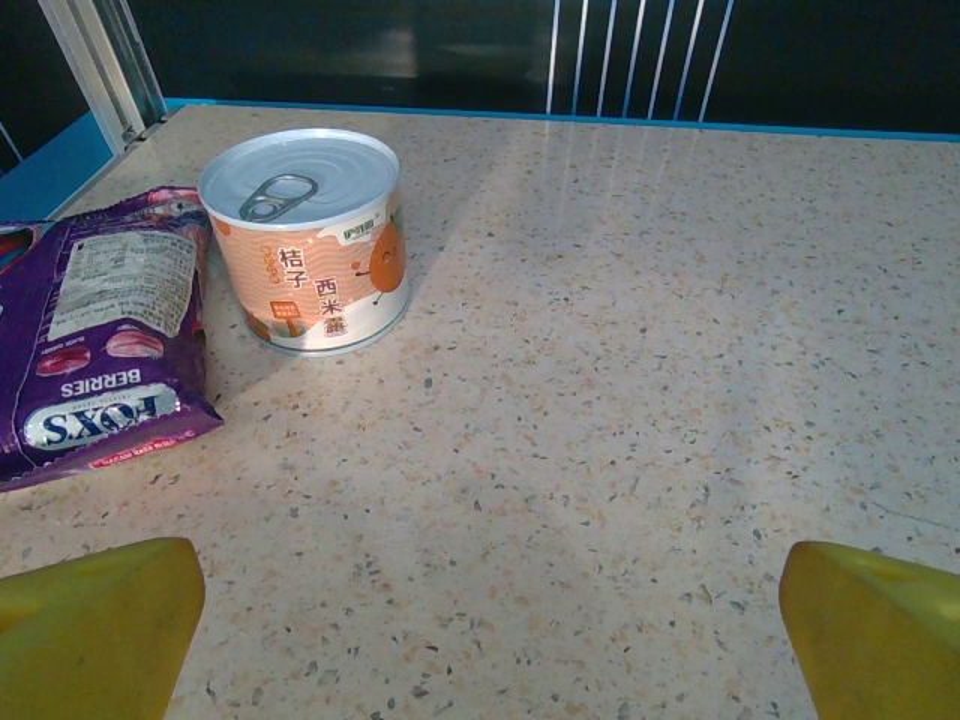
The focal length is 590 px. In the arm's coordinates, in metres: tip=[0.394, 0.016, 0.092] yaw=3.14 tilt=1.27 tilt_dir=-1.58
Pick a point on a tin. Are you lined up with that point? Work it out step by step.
Tin: pixel (302, 203)
Going straight down, the gripper lands at: (480, 718)
Offset right in the image: about -0.068 m
Offset up in the image: about 0.148 m
Image right, in the arm's axes = (cos(yaw), sin(yaw)) = (cos(3.14), sin(3.14)) = (-1.000, 0.002)
Image up, in the arm's axes = (-sin(yaw), cos(yaw)) = (-0.002, -1.000)
Move = offset right * image right + offset up * image up = -0.068 * (-1.000, 0.002) + 0.148 * (-0.002, -1.000) = (0.068, -0.148) m
New position = tip + move = (0.394, 0.016) + (0.068, -0.148) = (0.462, -0.132) m
Distance to move = sqrt(0.068^2 + (-0.148)^2) = 0.163 m
Lined up (within 0.02 m)? 0.163 >= 0.02, so no
